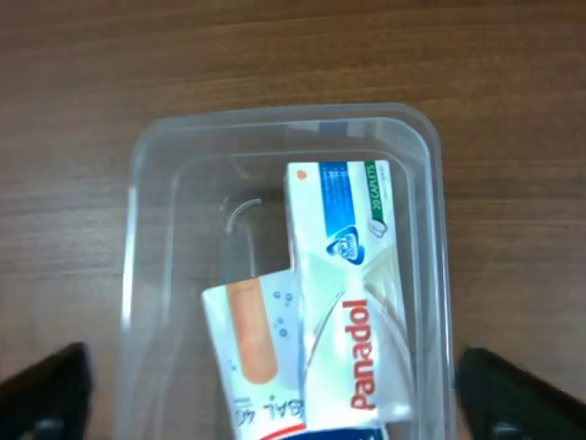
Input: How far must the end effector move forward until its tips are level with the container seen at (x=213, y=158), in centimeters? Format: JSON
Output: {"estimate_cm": 12.5}
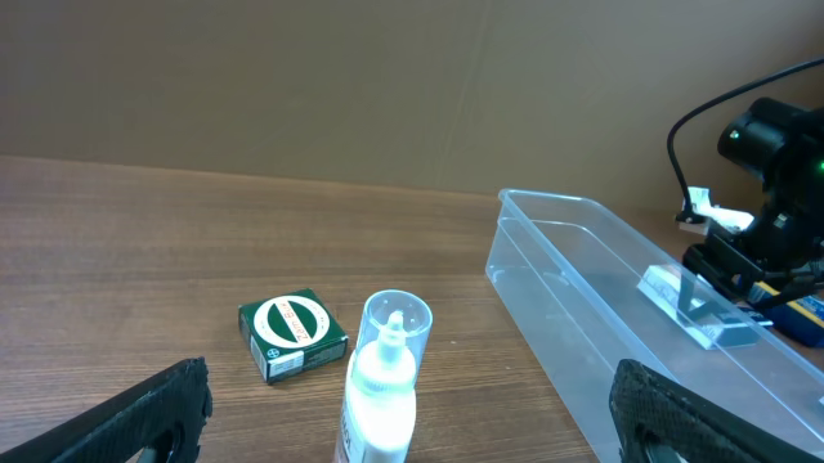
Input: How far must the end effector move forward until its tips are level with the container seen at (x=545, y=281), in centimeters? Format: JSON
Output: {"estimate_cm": 24.3}
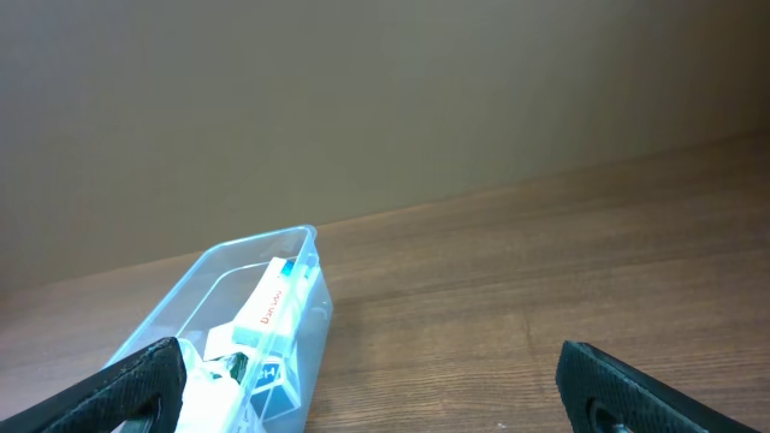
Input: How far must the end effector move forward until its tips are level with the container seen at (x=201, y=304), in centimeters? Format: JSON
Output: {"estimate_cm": 25.6}
